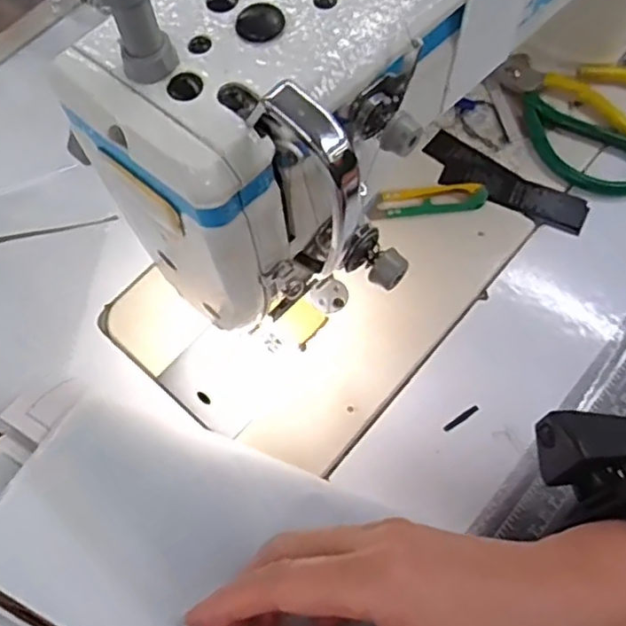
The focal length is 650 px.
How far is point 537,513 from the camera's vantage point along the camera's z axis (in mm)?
373

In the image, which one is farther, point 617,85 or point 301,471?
point 617,85

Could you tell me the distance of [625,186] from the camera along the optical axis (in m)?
0.446

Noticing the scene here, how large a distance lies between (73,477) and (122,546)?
4.2 cm

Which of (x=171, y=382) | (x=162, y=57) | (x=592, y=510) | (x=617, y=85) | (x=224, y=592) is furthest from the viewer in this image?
(x=617, y=85)

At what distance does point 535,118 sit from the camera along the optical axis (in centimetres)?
46.6

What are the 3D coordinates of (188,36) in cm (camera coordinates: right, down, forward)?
(-4.2, -9.3, 21.4)

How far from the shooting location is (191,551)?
315 mm

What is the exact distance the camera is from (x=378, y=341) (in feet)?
1.331

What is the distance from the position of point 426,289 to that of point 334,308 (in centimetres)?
6.1

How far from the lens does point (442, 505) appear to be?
1.197 feet

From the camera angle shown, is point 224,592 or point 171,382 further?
point 171,382

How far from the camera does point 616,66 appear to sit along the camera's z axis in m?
0.468

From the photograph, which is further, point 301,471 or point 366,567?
point 301,471

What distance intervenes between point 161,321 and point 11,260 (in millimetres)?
135

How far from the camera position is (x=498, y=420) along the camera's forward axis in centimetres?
38.5

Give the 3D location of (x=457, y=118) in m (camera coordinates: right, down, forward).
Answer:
(0.107, -0.144, 0.475)

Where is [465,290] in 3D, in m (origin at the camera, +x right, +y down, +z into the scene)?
(0.099, -0.015, 0.423)

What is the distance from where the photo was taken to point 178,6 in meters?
0.219

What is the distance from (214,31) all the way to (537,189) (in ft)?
0.980

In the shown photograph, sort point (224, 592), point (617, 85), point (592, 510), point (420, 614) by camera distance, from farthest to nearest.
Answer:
point (617, 85), point (592, 510), point (224, 592), point (420, 614)

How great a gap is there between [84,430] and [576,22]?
42.1 centimetres

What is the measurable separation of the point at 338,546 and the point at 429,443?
0.407 feet
